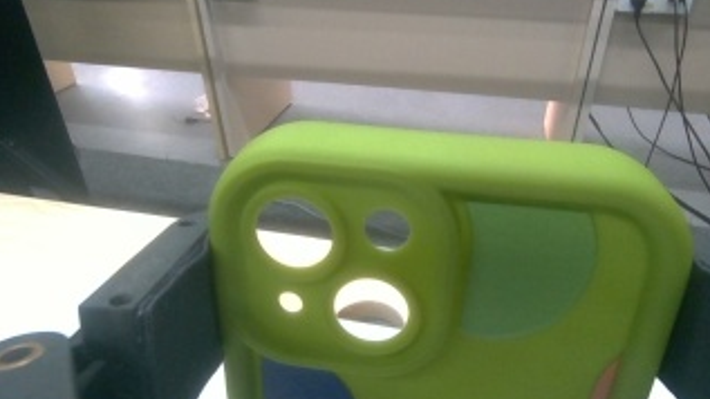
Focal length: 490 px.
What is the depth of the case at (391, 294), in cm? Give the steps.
Actual size ≈ 7.7 cm
Edge pixels: (218, 294), (682, 294)
Size in pixels = 682 − 218 = 464 px
Distance = focal length × actual size ÷ size in pixels = 490 × 7.7 ÷ 464 = 8.1 cm
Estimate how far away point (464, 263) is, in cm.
8.0
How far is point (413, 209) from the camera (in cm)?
7.6
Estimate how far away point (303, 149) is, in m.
0.076
